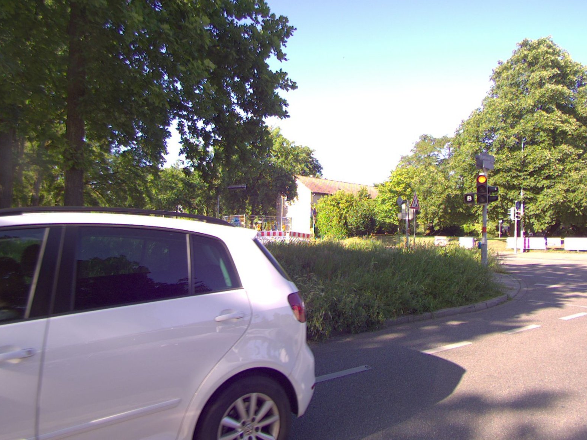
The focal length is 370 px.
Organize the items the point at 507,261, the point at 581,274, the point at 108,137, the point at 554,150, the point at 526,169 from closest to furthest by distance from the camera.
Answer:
the point at 108,137 < the point at 581,274 < the point at 507,261 < the point at 554,150 < the point at 526,169

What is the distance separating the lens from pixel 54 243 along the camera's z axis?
5.84 ft

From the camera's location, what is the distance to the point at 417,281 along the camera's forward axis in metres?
7.25

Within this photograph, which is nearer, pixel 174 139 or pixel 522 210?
pixel 174 139

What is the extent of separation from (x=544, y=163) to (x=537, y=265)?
15146 mm

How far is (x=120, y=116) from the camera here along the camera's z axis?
5.12 m

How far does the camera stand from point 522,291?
9.68 metres

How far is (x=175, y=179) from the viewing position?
47.7 m

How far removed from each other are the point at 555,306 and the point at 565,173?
24.0m

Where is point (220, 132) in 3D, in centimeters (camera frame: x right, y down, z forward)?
(-137, -158, 687)

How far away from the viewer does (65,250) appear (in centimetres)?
185

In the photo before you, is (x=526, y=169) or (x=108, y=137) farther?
(x=526, y=169)

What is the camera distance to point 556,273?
1317 cm

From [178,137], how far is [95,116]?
8.14ft

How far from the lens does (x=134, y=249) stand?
225 cm

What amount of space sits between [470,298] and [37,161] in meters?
20.4

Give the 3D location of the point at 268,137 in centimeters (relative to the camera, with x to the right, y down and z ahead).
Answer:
(-42, -134, 622)

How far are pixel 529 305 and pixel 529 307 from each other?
10cm

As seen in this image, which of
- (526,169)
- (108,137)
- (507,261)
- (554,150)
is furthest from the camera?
(526,169)

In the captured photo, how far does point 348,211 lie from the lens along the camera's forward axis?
154 ft

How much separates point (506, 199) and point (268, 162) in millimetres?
19220

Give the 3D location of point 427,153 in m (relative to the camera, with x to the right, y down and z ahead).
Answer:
(19.67, -9.49, 56.30)
